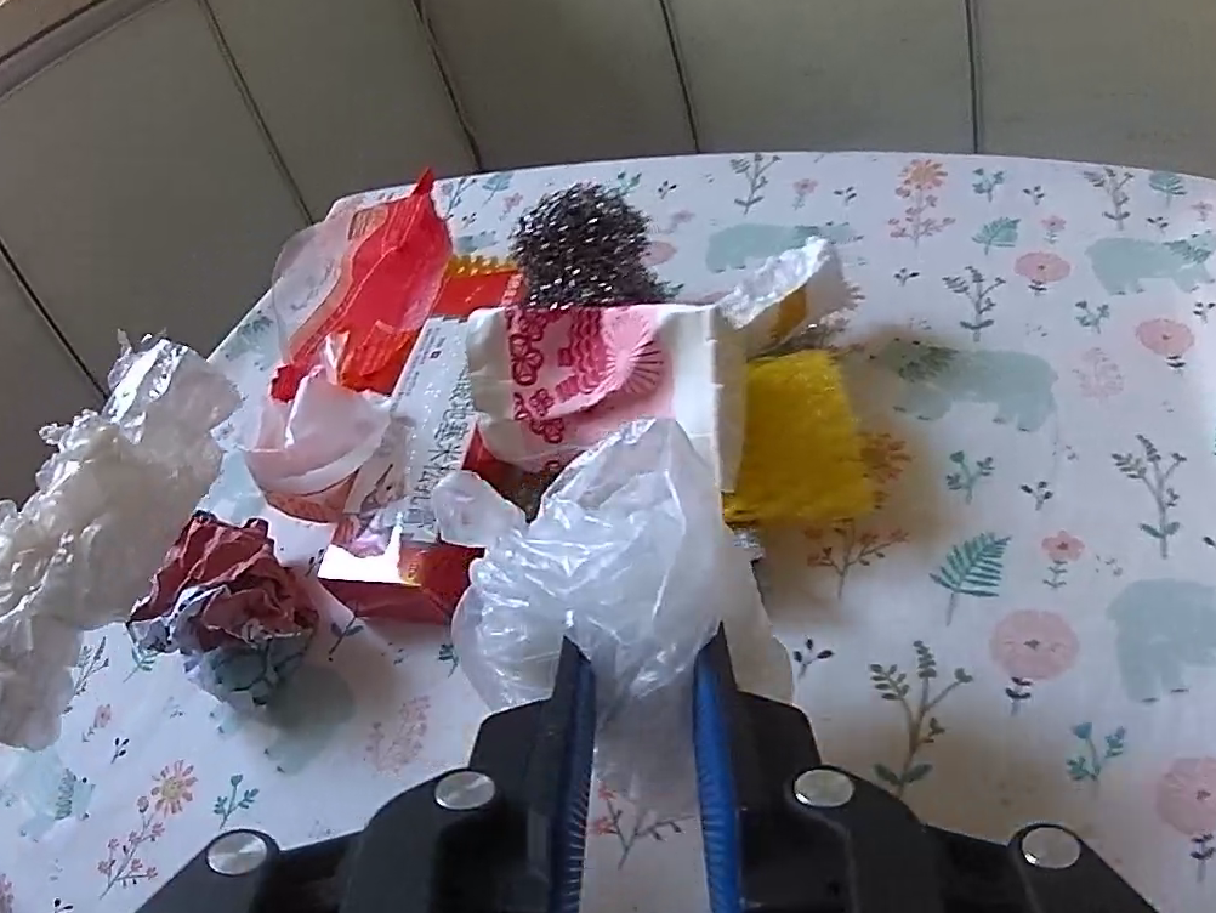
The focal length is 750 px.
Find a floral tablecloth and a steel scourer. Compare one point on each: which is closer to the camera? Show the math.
Floral tablecloth: pixel (1062, 531), depth: about 18.7 cm
Steel scourer: pixel (581, 249), depth: about 24.3 cm
Compare the depths: 18.7 < 24.3
Closer: floral tablecloth
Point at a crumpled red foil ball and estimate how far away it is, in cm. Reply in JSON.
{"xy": [225, 601], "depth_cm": 18.6}
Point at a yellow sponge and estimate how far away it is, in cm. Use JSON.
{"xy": [795, 446], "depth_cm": 20.4}
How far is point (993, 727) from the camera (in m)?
0.156
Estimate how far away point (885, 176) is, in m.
0.316
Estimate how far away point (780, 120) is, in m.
0.940
